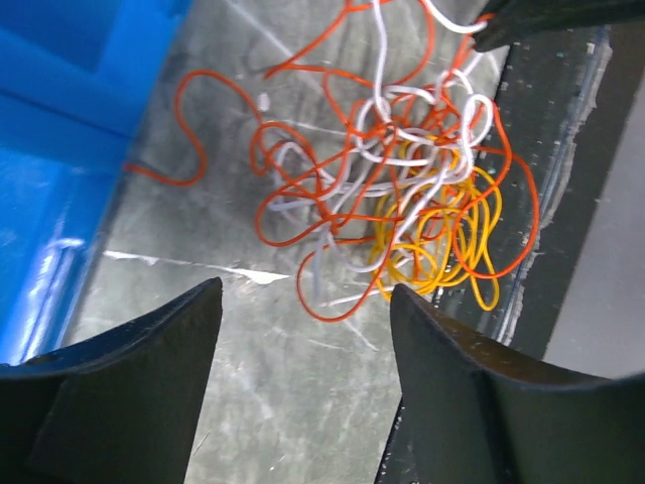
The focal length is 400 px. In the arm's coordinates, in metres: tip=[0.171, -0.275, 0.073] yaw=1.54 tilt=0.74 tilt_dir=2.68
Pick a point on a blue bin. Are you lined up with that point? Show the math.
Blue bin: at (84, 121)
Where the gripper would land if it went straight down: (267, 253)
Error right in the picture ≈ -0.066 m
Error up in the picture ≈ 0.059 m
Picture right, in the arm's axes = (cos(yaw), sin(yaw)) = (cos(1.54), sin(1.54)) = (0.031, 1.000)
Picture up, in the arm's axes = (-sin(yaw), cos(yaw)) = (-1.000, 0.031)
Move = error right × picture right + error up × picture up = -0.066 × (0.031, 1.000) + 0.059 × (-1.000, 0.031) = (-0.061, -0.064) m
Target = tip + move = (0.171, -0.275) + (-0.061, -0.064) = (0.110, -0.339) m
Length of the move = √((-0.061)² + (-0.064)²) = 0.088 m
Lined up (within 0.02 m)? 0.088 ≥ 0.02, so no
